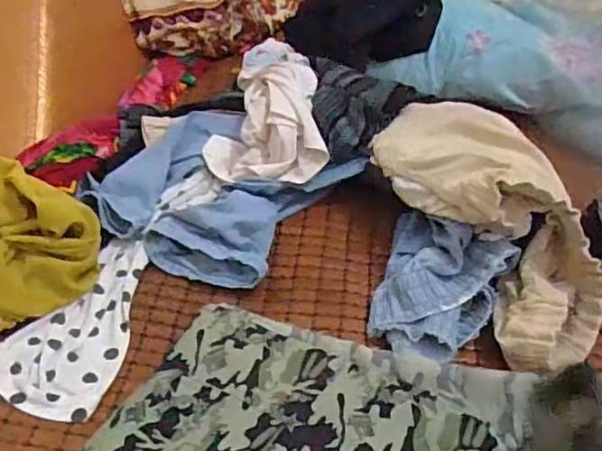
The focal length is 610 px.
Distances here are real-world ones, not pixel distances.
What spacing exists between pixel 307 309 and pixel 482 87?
21.42 inches

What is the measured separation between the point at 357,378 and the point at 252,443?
112 millimetres

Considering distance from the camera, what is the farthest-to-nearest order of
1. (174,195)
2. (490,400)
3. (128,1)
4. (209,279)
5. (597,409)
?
(128,1)
(174,195)
(209,279)
(490,400)
(597,409)

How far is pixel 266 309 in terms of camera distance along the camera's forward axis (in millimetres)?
649

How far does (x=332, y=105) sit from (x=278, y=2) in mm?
538

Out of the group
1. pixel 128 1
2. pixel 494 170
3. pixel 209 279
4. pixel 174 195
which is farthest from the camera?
pixel 128 1

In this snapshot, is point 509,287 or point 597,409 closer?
point 597,409

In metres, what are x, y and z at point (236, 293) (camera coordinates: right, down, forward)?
(-0.069, 0.074, 0.659)

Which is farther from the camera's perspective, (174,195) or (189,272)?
(174,195)

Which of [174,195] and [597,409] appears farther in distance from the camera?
[174,195]

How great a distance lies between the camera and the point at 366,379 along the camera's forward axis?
547mm

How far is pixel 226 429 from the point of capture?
506mm

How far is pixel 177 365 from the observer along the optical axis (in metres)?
0.56

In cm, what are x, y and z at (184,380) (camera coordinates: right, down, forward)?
(-10.4, 13.9, 54.5)

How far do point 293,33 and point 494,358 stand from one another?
0.69 m

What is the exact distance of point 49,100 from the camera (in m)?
0.76

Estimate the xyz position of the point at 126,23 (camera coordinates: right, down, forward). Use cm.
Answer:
(-27.3, -31.7, 95.1)

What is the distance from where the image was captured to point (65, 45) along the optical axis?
827 millimetres

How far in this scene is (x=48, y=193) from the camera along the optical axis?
1.948 ft

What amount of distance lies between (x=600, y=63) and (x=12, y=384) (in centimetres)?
95.2

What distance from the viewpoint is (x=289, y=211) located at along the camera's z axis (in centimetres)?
74.2

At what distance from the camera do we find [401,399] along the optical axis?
1.703 ft

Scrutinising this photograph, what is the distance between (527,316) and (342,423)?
22.2 centimetres
